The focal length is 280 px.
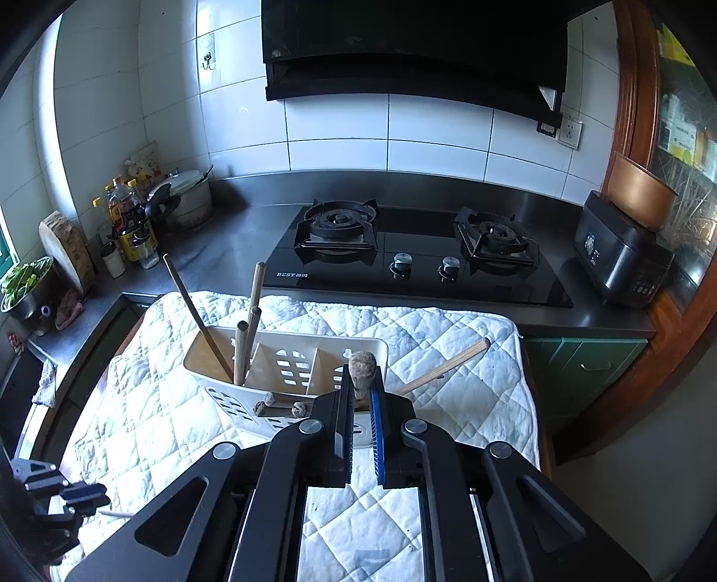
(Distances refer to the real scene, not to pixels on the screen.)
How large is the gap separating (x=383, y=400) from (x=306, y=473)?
1.57 inches

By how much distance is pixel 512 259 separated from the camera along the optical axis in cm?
62.0

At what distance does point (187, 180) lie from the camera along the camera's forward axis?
0.720 metres

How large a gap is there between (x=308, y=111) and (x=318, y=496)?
0.950m

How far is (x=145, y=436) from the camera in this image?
0.947ft

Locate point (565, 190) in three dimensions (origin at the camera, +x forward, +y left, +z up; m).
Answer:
(0.728, -0.757, 0.419)

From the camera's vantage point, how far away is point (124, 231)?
59.5 cm

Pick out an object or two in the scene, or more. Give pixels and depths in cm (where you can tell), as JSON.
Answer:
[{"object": "pot", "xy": [179, 201], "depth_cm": 71.2}, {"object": "black gas stove", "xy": [416, 255]}, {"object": "black appliance", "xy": [623, 255]}, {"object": "chopstick", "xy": [362, 366]}]

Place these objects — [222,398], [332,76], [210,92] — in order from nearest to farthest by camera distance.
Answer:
1. [222,398]
2. [332,76]
3. [210,92]

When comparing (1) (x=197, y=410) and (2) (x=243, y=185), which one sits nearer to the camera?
(1) (x=197, y=410)

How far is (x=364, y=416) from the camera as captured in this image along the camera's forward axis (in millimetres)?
245

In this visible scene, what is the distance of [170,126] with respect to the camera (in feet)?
2.362

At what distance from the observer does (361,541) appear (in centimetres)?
21.8

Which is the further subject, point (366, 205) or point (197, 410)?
point (366, 205)

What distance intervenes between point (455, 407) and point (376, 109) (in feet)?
2.671

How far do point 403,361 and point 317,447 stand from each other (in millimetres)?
337

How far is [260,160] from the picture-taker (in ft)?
2.730

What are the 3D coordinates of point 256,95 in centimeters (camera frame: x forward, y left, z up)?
(66.6, 32.7, 68.5)
